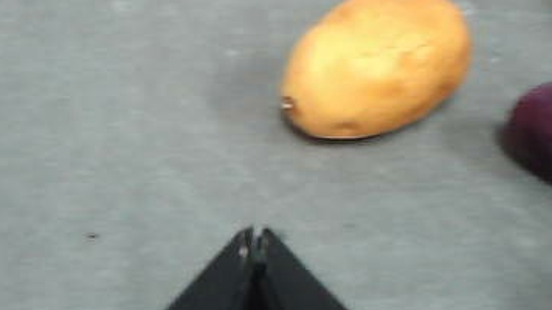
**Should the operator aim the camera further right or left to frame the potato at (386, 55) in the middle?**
right

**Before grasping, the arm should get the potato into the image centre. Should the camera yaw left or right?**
right

